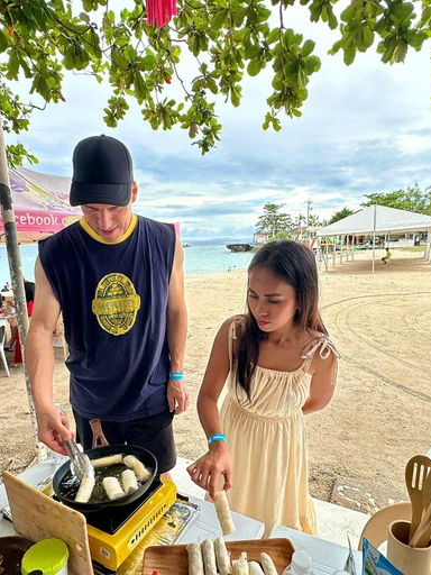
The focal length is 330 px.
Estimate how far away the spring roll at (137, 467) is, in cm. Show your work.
Opposite edges: (126, 455), (147, 480)
Real size ≈ 12.1 cm
Apparent size = sqrt((147 - 126)^2 + (480 - 455)^2) = 33 px
Distance from the camera = focal length * real size / apparent size = 330 * 12.1 / 33 = 121.0 cm
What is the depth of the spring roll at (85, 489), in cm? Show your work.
Opposite edges: (90, 476), (80, 503)
Real size ≈ 9.6 cm
Apparent size = sqrt((90 - 80)^2 + (503 - 476)^2) = 29 px
Distance from the camera = focal length * real size / apparent size = 330 * 9.6 / 29 = 109.2 cm
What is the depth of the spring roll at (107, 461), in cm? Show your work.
Opposite edges: (92, 464), (122, 458)
Real size ≈ 12.0 cm
Apparent size = sqrt((122 - 92)^2 + (464 - 458)^2) = 31 px
Distance from the camera = focal length * real size / apparent size = 330 * 12.0 / 31 = 127.7 cm
